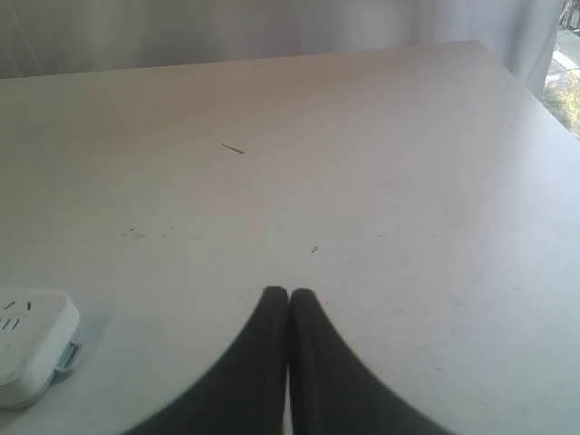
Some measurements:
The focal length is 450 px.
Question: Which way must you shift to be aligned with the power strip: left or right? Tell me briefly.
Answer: Confirmed: left.

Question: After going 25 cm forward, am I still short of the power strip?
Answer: No

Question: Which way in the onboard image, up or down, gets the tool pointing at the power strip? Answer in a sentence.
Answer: Shift down, then it points at the power strip.

